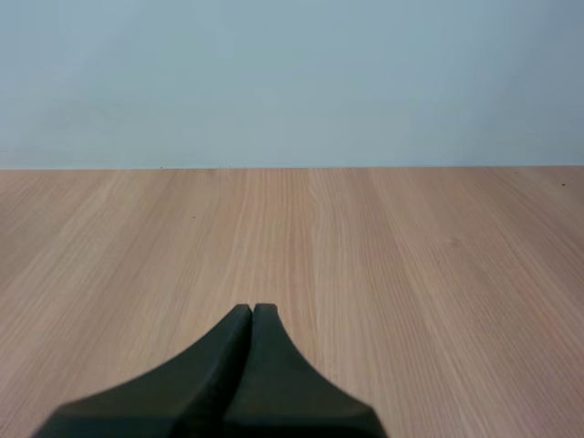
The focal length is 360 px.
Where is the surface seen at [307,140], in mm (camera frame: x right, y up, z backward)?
(17, 107, -465)

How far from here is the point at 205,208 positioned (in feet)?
1.334

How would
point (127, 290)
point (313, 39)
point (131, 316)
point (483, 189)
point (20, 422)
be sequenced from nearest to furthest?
point (20, 422), point (131, 316), point (127, 290), point (313, 39), point (483, 189)

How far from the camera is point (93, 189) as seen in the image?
0.443 metres

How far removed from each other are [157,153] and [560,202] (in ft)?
1.664

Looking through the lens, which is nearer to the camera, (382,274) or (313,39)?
(382,274)

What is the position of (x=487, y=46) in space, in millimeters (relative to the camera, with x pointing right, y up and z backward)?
(219, 200, -396)

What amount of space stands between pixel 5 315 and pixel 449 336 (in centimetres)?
34.7

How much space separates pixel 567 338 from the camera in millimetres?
259

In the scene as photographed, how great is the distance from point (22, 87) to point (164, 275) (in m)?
0.317

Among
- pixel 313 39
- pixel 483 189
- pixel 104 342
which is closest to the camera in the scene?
pixel 104 342

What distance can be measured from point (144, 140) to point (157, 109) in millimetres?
49

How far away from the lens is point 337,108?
43.9 centimetres

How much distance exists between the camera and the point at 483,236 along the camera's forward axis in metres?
0.360

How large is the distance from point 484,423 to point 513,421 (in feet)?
0.060

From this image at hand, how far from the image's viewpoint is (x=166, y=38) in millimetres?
392

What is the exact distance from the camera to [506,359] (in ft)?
0.805

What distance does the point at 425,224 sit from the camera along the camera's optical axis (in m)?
0.377

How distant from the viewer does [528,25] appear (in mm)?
384

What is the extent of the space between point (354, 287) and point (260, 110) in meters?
0.258

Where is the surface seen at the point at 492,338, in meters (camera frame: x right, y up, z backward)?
(0.147, -0.086, -0.260)

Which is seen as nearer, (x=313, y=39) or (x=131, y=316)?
(x=131, y=316)

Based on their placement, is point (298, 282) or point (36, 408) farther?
point (298, 282)
